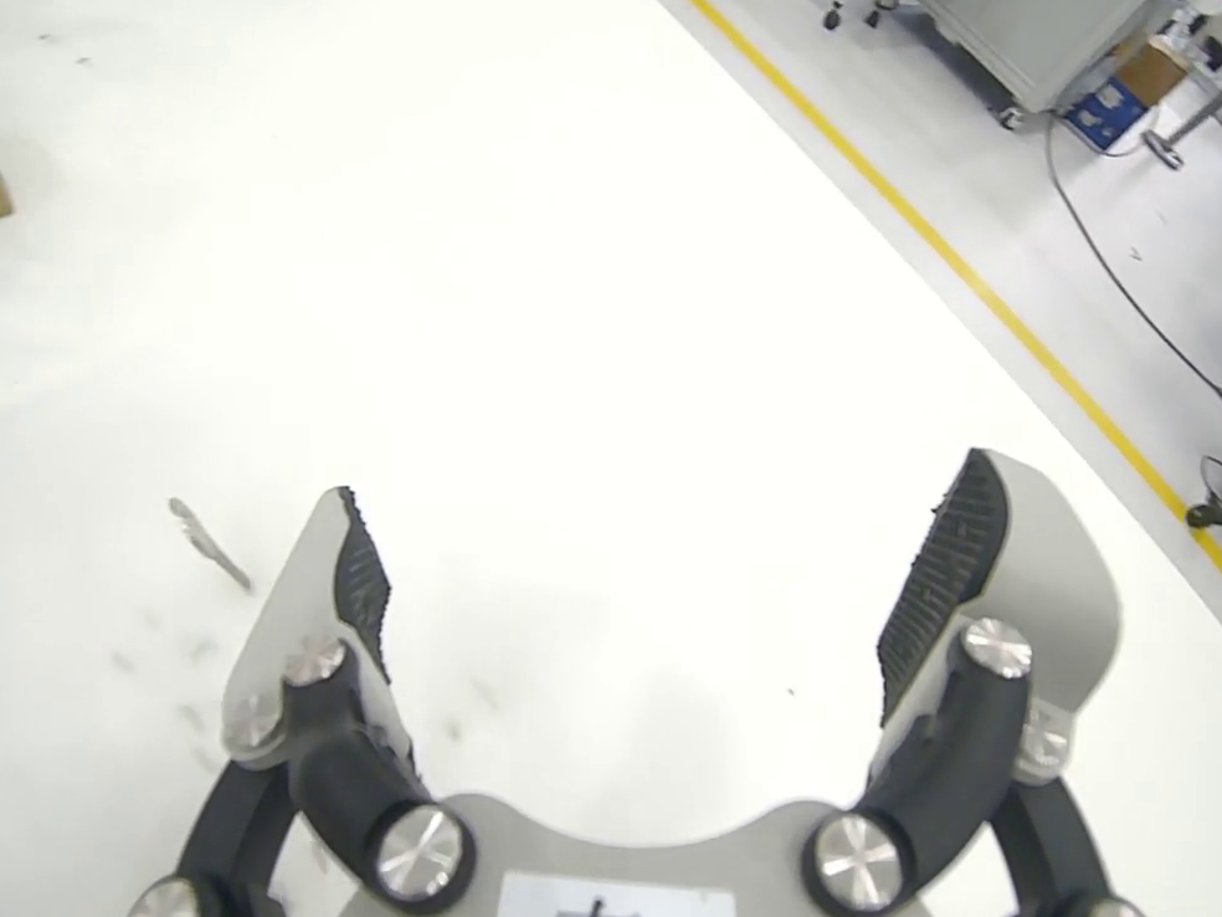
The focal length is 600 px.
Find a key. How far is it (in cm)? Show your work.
Location: (212, 546)
Endpoints: (168, 500), (247, 592)
Apparent span = √((247 − 168)² + (592 − 500)²) = 121 px
Actual span ≈ 3.7 cm
Distance = focal length × actual span ÷ apparent span = 600 × 3.7 ÷ 121 = 18.3 cm
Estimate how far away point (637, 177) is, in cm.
31.2
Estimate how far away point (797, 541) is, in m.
0.25
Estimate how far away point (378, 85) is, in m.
0.28
